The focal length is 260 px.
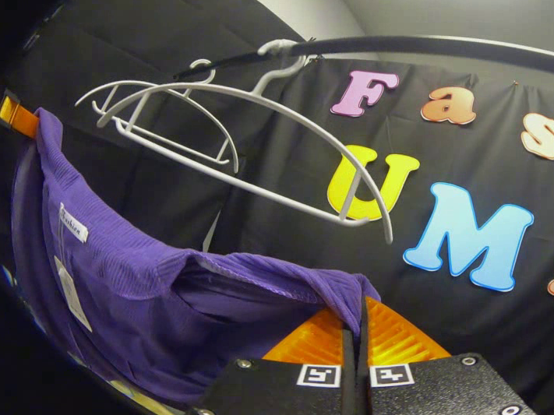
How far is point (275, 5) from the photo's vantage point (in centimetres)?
129.4

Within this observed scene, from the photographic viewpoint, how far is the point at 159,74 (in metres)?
1.003

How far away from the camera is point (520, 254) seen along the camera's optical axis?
0.440m

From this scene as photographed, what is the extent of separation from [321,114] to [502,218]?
0.926 meters

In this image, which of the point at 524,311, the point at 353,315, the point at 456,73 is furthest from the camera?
the point at 456,73

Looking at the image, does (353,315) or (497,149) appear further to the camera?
(497,149)

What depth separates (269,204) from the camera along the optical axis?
3.403 feet

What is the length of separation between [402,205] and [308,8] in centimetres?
204.7

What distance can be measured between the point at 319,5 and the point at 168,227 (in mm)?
2301

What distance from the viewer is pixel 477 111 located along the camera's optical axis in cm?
65.6

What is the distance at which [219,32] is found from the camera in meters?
1.071

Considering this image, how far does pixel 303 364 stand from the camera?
2.93 inches

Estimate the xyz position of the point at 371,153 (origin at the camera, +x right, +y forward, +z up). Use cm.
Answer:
(34.8, 87.0, 22.9)

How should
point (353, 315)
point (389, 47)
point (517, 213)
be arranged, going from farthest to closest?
point (517, 213)
point (389, 47)
point (353, 315)

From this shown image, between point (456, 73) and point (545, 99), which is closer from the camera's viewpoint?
point (545, 99)

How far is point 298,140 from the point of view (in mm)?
1149

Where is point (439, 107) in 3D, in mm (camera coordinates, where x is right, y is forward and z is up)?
(618, 762, 455)

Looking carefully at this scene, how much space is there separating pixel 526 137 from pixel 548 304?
0.657m

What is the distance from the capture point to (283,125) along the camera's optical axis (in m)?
1.173

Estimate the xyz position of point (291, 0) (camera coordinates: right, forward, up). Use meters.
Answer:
(-0.075, 1.344, 1.809)

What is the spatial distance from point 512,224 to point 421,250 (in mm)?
298

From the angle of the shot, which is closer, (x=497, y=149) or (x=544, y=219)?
(x=544, y=219)

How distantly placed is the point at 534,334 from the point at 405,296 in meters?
0.446
